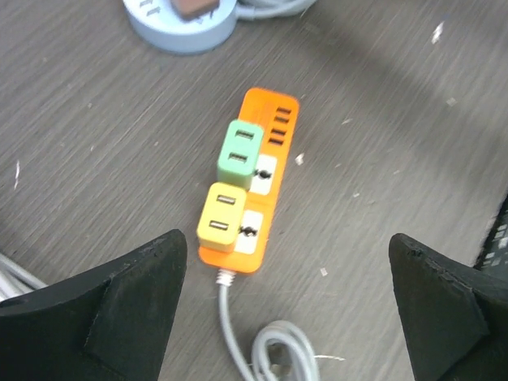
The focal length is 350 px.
1. If a cover slid in from the right edge of the image, would the orange power strip be hidden before or after the round blue socket?
Options: after | before
before
2. With the photo rotated by two full turns, is the round blue socket to the left or right of the orange power strip?
Options: right | left
left
